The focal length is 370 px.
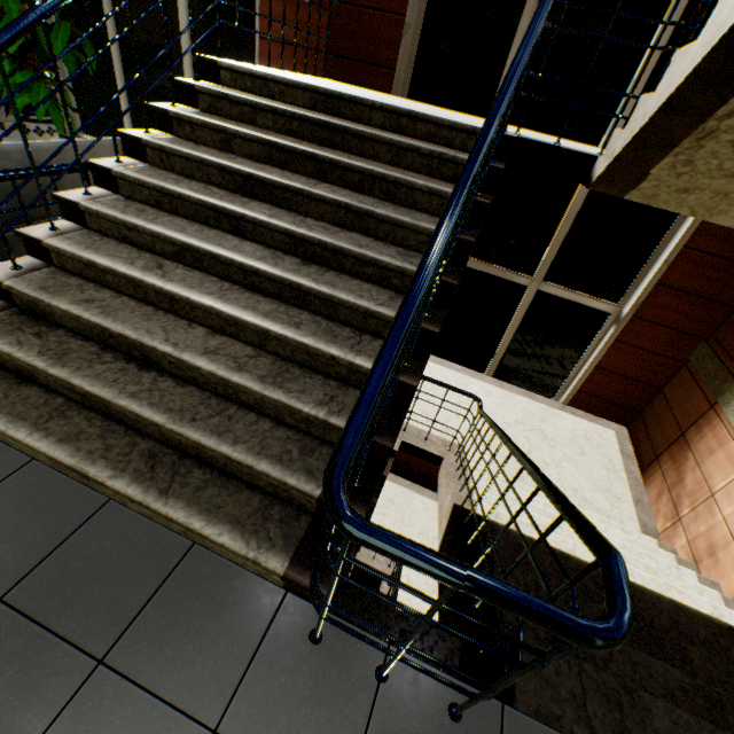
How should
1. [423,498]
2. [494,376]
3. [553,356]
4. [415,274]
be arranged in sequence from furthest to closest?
[423,498] → [494,376] → [553,356] → [415,274]

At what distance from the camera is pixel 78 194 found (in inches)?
99.1

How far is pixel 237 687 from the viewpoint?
1388 millimetres

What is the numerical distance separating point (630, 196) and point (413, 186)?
1529 mm

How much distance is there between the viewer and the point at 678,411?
497 centimetres

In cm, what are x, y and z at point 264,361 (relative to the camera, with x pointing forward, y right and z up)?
(207, -58, 3)

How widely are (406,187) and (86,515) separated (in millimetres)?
2622

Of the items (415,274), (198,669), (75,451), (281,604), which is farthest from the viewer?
(75,451)

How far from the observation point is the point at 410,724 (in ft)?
4.59

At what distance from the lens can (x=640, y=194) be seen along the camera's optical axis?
8.18 ft

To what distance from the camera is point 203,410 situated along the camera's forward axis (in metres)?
1.94

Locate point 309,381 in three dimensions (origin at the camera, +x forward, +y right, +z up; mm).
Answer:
(2012, -317, -79)

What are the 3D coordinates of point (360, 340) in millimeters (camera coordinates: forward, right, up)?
(2109, -36, 155)

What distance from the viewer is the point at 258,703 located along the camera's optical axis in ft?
4.48

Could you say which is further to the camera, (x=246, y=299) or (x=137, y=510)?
(x=246, y=299)

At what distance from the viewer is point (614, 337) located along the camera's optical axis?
5.34 m

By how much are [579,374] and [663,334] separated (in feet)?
3.92

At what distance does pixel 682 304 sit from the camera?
4.85m

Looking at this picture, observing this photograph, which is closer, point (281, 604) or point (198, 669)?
point (198, 669)

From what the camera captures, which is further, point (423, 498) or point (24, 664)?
point (423, 498)

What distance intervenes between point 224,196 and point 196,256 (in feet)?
1.71

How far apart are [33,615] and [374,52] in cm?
598

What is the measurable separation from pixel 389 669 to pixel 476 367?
18.3 ft
